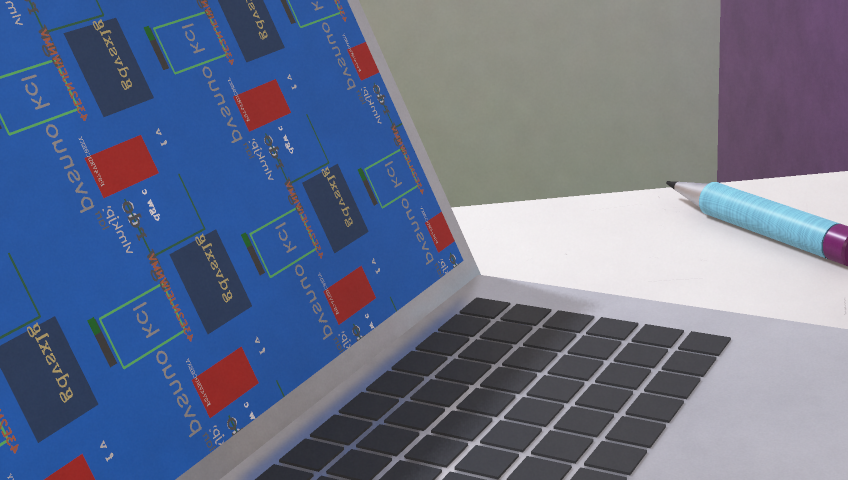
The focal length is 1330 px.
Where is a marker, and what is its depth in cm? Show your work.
Position in the image: (769, 218)
Endpoints: (754, 231), (766, 199)
Apparent span = √((766 - 754)² + (231 - 199)²) = 34 px
Physical span ≈ 1.7 cm
Distance from the camera = focal length × physical span / apparent span = 1330 × 1.7 / 34 = 66.5 cm
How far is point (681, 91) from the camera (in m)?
2.902
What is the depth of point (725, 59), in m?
2.233
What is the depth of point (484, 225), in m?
0.693
